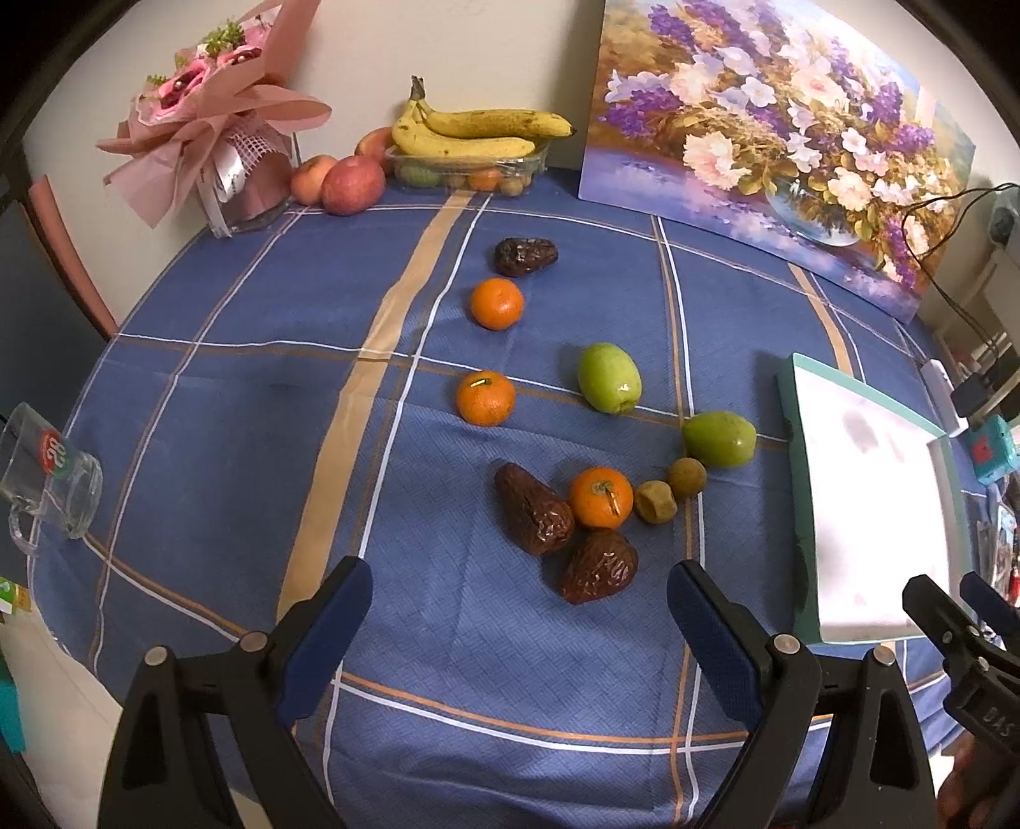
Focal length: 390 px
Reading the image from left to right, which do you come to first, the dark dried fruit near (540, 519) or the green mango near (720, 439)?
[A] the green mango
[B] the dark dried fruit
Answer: B
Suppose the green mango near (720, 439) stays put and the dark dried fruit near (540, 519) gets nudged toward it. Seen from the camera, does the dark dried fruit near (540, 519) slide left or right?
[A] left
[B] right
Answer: B
